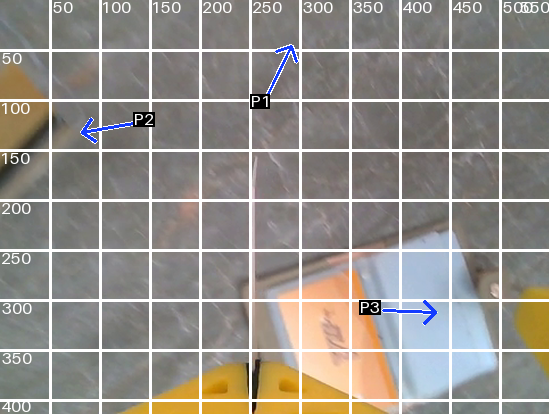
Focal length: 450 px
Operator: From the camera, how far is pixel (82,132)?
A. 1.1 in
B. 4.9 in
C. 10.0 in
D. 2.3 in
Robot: C
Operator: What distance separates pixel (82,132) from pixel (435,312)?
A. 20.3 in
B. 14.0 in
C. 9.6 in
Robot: C
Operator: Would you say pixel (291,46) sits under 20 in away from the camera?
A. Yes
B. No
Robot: A
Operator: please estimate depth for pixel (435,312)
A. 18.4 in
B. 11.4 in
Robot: B
